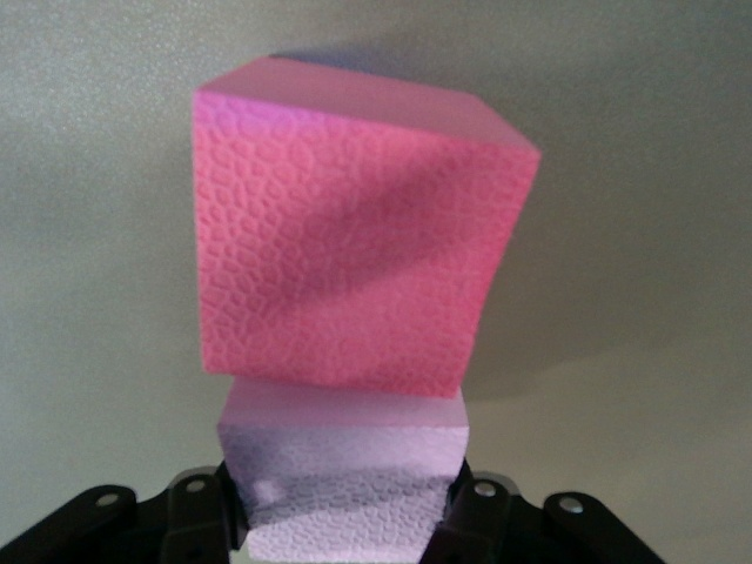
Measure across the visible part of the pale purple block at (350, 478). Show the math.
Real size ≈ 5.8 cm
Endpoints: (228, 468), (448, 486)
Size in the image = √((448 − 228)² + (486 − 468)²) = 221 px
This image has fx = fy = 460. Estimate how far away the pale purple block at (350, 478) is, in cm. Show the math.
Distance from the camera = focal length × real size ÷ size in the image = 460 × 5.8 ÷ 221 = 12.1 cm
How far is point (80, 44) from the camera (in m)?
0.119
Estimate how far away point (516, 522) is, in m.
0.108
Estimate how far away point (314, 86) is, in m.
0.093
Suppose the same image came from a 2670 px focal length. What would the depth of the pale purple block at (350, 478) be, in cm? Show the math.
Distance from the camera = focal length × real size ÷ size in the image = 2670 × 5.8 ÷ 221 = 70.1 cm
